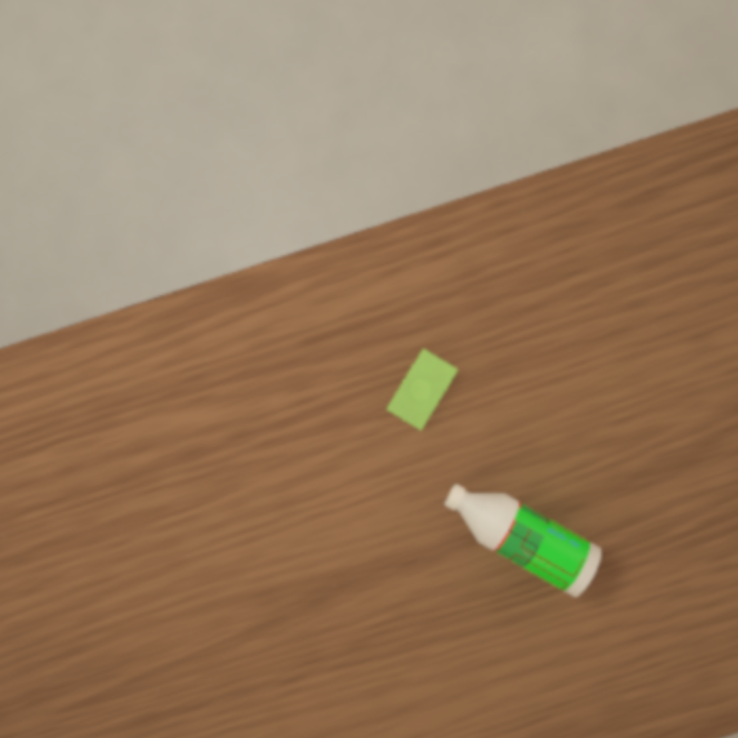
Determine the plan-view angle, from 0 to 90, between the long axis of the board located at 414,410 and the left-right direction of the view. ~59°
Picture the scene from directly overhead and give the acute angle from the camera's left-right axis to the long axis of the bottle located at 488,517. ~30°
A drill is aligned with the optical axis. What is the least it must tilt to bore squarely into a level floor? ~3°
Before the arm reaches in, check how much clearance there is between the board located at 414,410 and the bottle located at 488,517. ~8 cm
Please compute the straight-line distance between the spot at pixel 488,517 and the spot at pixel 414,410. ~16 cm
